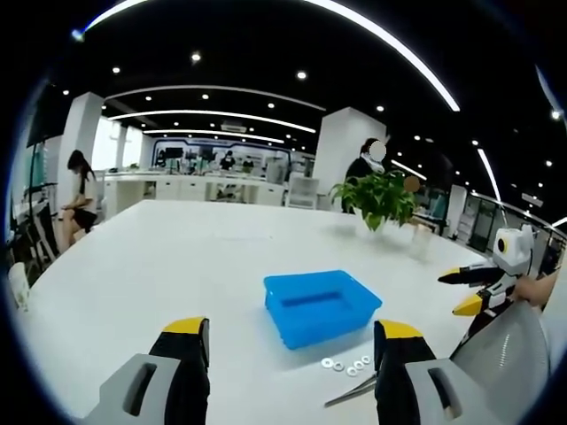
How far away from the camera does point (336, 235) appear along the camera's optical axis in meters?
0.794

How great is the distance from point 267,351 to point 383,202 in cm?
67.6

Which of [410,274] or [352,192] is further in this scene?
[352,192]

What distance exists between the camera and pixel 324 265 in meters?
0.498

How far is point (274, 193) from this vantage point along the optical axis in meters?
2.845

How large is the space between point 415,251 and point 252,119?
517.3cm

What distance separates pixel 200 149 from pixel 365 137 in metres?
4.297

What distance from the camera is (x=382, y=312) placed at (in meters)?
0.321

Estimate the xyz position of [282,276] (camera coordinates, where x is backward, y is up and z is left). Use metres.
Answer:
(-0.304, -0.077, 0.020)

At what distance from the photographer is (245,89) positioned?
2.852 meters

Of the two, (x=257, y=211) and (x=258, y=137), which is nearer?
(x=257, y=211)

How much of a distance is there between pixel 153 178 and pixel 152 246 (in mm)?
2584

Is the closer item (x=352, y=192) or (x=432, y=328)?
(x=432, y=328)

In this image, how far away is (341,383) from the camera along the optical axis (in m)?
0.169

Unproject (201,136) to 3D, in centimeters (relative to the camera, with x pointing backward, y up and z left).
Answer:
(-439.7, 269.0, 265.8)

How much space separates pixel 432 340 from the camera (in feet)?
0.763

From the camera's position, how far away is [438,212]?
1.347 meters
